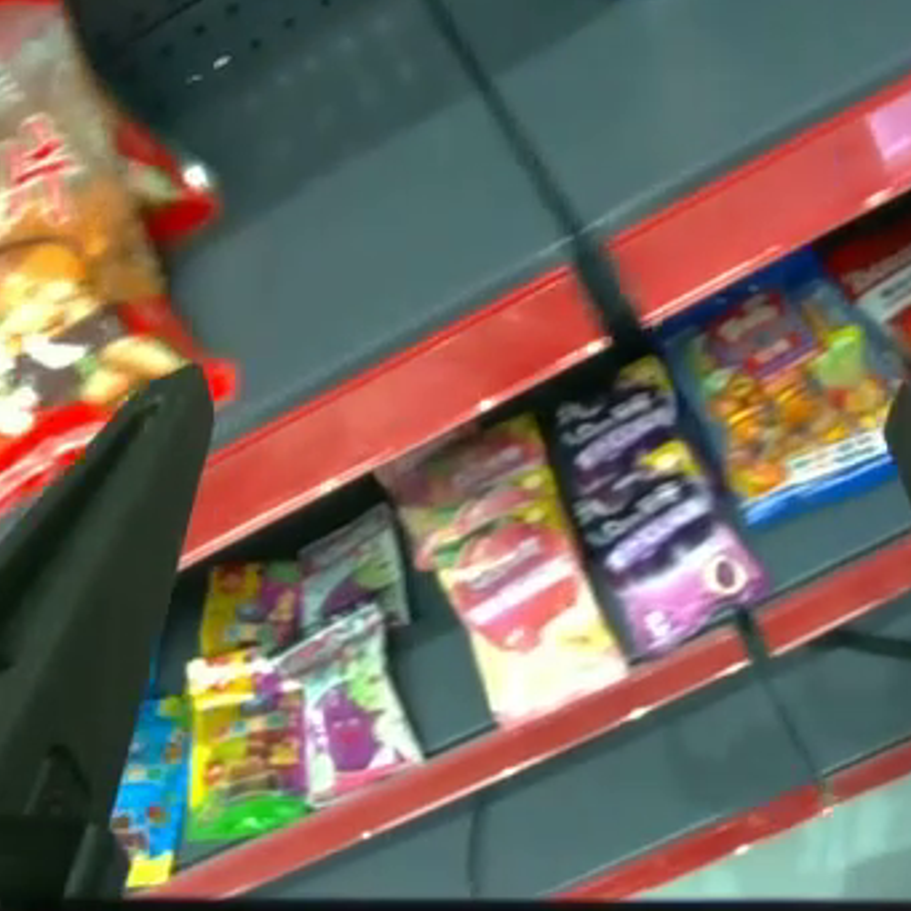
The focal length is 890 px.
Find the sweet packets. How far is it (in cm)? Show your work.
Pixel: (602, 530)
Edge pixels: (580, 542), (712, 477)
Span in the image = √((712 − 580)² + (542 − 477)²) = 147 px
Real span ≈ 12.0 cm
Depth = focal length × real span / span in the image = 890 × 12.0 / 147 = 72.7 cm
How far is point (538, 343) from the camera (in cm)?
36.7
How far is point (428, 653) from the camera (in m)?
0.756
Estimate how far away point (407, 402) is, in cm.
37.1
